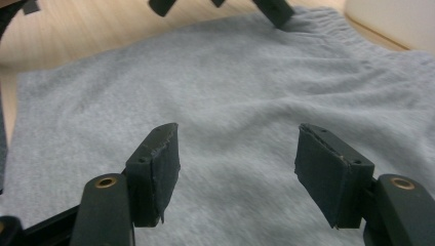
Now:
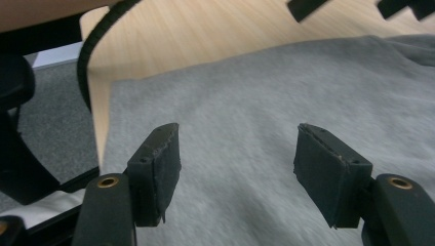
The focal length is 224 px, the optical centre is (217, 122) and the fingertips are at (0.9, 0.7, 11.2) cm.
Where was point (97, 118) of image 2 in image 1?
[6, 109]
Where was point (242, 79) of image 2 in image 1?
[147, 59]
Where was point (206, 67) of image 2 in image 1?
[114, 52]
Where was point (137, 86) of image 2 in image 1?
[45, 75]
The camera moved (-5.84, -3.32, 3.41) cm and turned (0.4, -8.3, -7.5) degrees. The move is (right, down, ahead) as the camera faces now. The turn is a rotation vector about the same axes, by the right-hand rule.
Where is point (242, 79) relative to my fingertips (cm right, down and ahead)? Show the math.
In image 1: (147, 59)
Lens distortion: small
Corrected for the turn = (147, 59) rotated by (-0.4, 8.3, 7.5) degrees = (190, 56)
Disparity in x = 190 - 242 = -52 px
Pixels from centre = 190 - 217 = -27 px
Depth = (focal length * move right - pixels from centre * move ahead) / disparity = (224 * (-5.84) - (-27) * 3.41) / (-52) = (-1308.16 - (-92.07)) / (-52) = -1216.09 / (-52) = 23.4 cm
Right of the camera = (x - centre x) * depth / focal length = (242 - 217) * 23.4 / 224 = 2.6 cm
Down from the camera = (y - centre y) * depth / focal length = (79 - 122) * 23.4 / 224 = -4.5 cm
From the fingertips = (right, down, depth) - fingertips = (2.6, -4.5, 23.4) - (0.9, 0.7, 11.2) = (1.7, -5.2, 12.2) cm
Is that point where the fingertips would close? no
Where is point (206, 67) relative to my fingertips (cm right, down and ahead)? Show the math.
In image 1: (114, 52)
Lens distortion: small
Corrected for the turn = (114, 52) rotated by (-0.4, 8.3, 7.5) degrees = (160, 47)
Disparity in x = 160 - 206 = -46 px
Pixels from centre = 160 - 217 = -57 px
Depth = (focal length * move right - pixels from centre * move ahead) / disparity = (224 * (-5.84) - (-57) * 3.41) / (-46) = (-1308.16 - (-194.37)) / (-46) = -1113.79 / (-46) = 24.2 cm
Right of the camera ~ -1.1 cm
Down from the camera ~ -6.1 cm
From the fingertips = (right, down, depth) - fingertips = (-1.1, -6.1, 24.2) - (0.9, 0.7, 11.2) = (-2.0, -6.8, 13.0) cm
Is that point where the fingertips would close? no
